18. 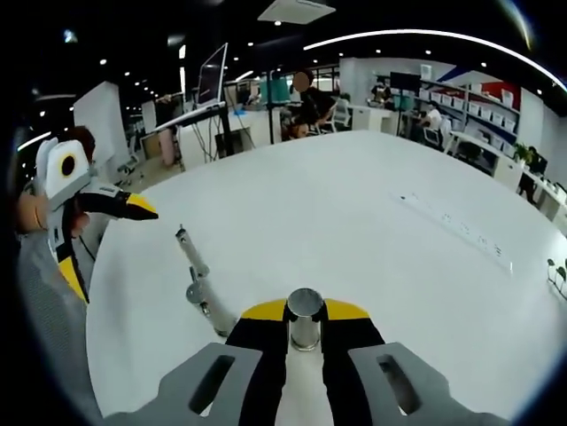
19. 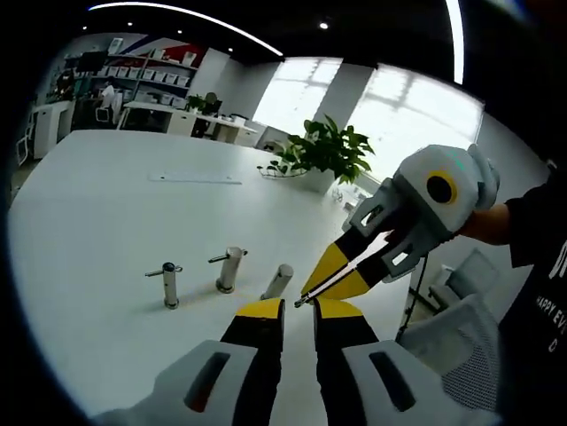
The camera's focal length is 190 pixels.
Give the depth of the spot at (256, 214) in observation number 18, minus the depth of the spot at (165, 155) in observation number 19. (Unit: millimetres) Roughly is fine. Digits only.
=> -212
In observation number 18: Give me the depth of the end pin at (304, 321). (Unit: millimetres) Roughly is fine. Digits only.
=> 99
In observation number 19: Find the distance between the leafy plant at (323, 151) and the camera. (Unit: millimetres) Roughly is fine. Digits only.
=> 779
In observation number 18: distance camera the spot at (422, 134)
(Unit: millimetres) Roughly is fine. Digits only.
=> 3208
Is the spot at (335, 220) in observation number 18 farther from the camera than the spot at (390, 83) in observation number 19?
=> No
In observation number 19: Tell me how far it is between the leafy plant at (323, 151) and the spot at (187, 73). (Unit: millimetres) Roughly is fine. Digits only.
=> 5136
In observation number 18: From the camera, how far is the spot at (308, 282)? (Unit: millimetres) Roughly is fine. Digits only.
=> 187
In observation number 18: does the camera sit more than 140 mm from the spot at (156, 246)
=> Yes
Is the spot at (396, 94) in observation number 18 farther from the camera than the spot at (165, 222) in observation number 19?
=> Yes
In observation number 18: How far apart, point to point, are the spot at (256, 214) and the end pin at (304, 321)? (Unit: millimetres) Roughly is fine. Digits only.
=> 213
